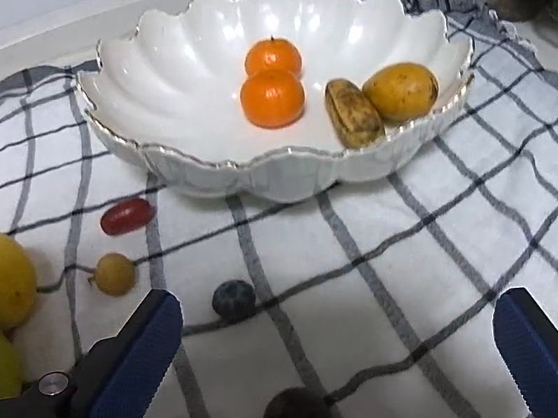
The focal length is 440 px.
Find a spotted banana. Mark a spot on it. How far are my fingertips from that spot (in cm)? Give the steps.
Where the fingertips would meet: at (340, 291), depth ≈ 12.9 cm
Spotted banana: at (354, 114), depth ≈ 28.4 cm
Forward = object depth - fingertip depth = 28.4 - 12.9 = 15.5 cm
Right of the fingertips ≈ 1.0 cm
Down from the fingertips ≈ -7.4 cm
Total distance = sqrt(forward^2 + right^2 + down^2) = sqrt(15.5^2 + 1.0^2 + (-7.4)^2) = 17.2 cm
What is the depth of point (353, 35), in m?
0.39
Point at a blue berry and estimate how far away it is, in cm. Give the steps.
Position in the image: (233, 297)
Opposite edges: (226, 280), (242, 320)
Size in pixels = sqrt((242 - 226)^2 + (320 - 280)^2) = 43 px
Real size ≈ 2.1 cm
Depth = focal length * real size / size in pixels = 440 * 2.1 / 43 = 21.5 cm
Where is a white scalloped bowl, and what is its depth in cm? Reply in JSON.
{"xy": [162, 26], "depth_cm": 35.9}
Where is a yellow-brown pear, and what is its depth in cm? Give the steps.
Position in the image: (400, 91)
Opposite edges: (377, 111), (431, 72)
Size in pixels = sqrt((431 - 377)^2 + (111 - 72)^2) = 67 px
Real size ≈ 4.5 cm
Depth = focal length * real size / size in pixels = 440 * 4.5 / 67 = 29.6 cm
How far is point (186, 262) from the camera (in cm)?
22.9
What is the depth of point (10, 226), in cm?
24.2
